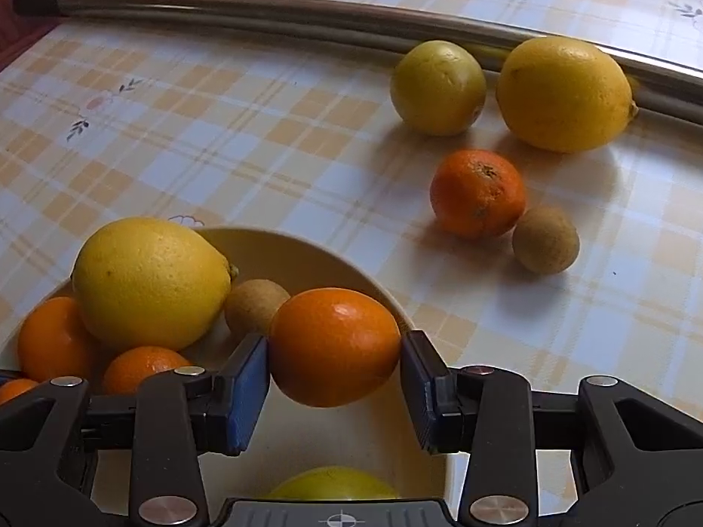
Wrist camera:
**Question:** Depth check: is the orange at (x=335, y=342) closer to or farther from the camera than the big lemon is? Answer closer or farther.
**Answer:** Closer.

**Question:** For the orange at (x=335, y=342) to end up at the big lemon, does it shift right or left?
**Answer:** Left.

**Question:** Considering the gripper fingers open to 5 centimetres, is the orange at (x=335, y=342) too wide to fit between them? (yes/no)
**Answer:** No.

